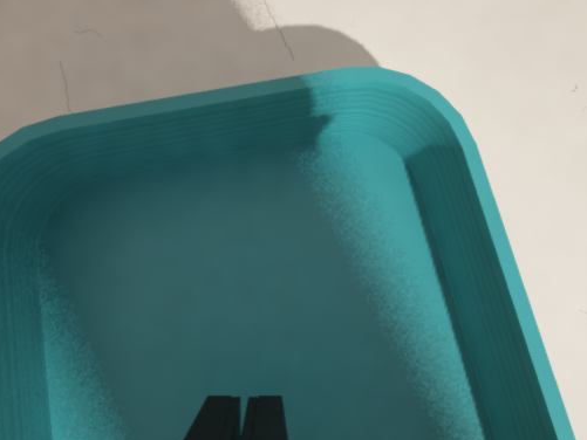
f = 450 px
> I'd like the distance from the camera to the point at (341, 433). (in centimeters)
~13.4 cm
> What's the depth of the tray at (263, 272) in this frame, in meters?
~0.144 m
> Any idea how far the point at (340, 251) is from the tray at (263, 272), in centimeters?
~2.6 cm
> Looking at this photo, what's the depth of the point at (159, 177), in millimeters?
~150 mm
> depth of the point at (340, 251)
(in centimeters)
~14.7 cm
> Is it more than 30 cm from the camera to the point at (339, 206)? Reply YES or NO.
NO
